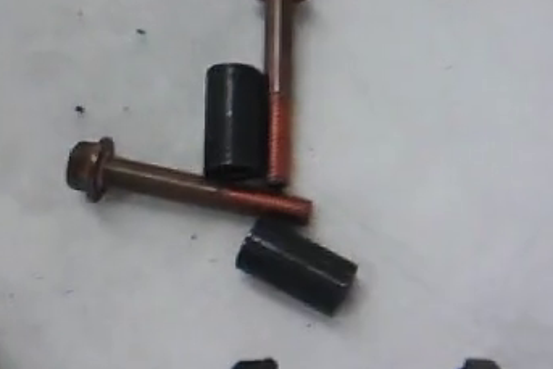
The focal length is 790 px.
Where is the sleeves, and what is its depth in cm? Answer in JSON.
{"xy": [299, 265], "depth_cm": 24.2}
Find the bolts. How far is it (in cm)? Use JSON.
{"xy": [278, 74], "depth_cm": 26.1}
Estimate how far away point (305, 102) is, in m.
0.27
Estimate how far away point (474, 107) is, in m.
0.27
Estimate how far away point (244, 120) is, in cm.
25.3
